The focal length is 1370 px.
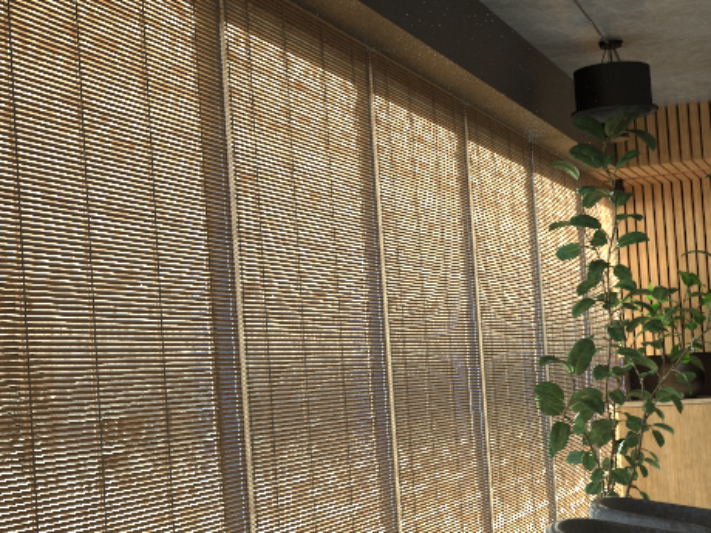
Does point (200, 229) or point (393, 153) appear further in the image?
point (393, 153)

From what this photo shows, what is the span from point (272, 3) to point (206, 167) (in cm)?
94

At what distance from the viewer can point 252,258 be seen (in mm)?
4861

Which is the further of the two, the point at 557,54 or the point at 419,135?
the point at 557,54

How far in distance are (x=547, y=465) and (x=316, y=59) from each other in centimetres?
404

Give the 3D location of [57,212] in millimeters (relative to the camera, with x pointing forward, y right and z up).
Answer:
(3748, -805, 145)

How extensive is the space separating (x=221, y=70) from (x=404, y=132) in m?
1.90

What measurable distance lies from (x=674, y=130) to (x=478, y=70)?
3.73 m

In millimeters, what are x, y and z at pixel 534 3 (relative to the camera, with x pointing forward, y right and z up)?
(7213, 935, 1372)

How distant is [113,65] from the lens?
410cm

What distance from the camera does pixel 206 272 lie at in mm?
4543

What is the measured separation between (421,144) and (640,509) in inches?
82.9

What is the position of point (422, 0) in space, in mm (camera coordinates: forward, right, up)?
(6185, 302, 1187)

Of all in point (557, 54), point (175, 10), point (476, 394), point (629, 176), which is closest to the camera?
point (175, 10)

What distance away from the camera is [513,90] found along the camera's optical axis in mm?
7611

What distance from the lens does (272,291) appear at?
499cm

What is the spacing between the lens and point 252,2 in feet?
16.7

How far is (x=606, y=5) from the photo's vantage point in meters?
7.33

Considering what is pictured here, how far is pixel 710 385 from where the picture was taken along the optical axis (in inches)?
446

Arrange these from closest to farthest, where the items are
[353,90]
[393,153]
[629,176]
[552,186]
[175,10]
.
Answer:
[175,10], [353,90], [393,153], [552,186], [629,176]

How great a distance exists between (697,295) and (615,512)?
5056 millimetres

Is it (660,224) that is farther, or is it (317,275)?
(660,224)

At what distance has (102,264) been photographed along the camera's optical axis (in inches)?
155
